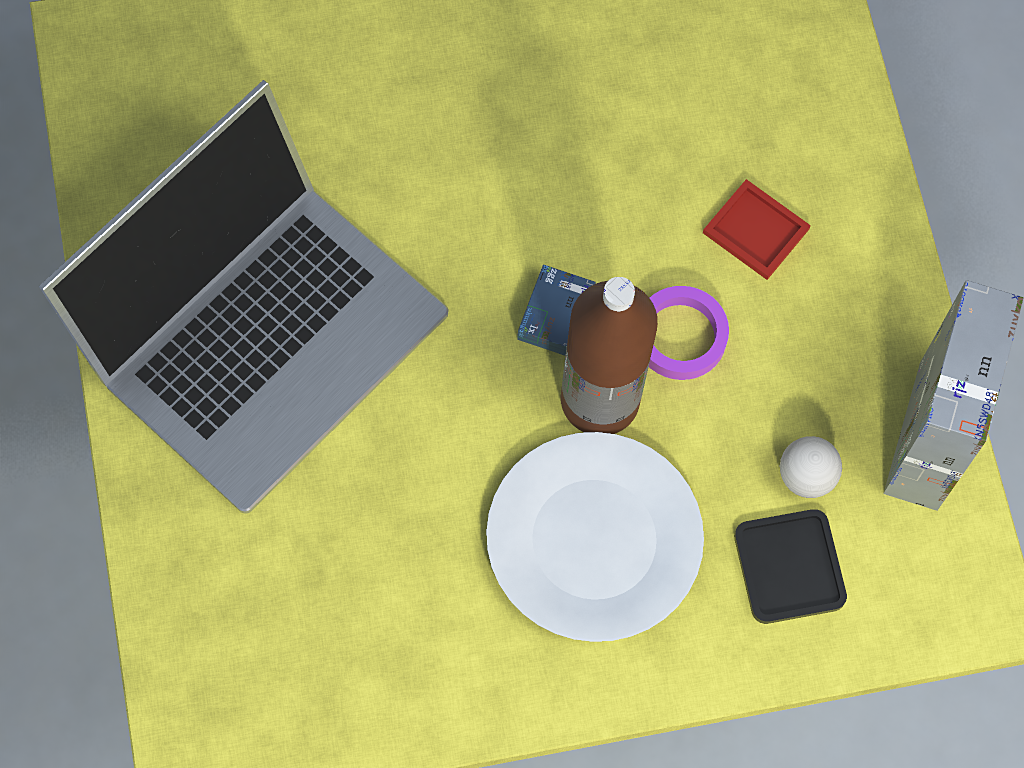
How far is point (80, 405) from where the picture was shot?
3397 mm

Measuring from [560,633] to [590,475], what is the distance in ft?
0.60

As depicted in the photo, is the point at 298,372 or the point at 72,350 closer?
the point at 298,372

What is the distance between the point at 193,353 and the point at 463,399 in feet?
0.99

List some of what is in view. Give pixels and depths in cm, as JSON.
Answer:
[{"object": "bottle", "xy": [607, 356], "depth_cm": 220.9}]

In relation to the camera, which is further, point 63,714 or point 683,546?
point 63,714

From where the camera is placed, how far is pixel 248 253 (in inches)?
97.77

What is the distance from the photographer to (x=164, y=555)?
7.789ft

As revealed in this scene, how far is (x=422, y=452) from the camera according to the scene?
2420 millimetres

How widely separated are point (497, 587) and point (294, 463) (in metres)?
0.26

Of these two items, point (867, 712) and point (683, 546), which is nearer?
point (683, 546)

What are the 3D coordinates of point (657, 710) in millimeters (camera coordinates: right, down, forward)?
(153, 343, 2328)

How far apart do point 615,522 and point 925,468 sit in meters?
0.34

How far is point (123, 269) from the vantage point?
2.33 metres

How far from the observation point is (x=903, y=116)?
359.8 centimetres

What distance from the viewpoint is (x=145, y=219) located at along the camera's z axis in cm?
231.6

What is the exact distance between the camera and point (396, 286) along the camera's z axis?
2474mm

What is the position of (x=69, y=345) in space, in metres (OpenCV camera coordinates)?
(-0.685, -0.060, 3.431)
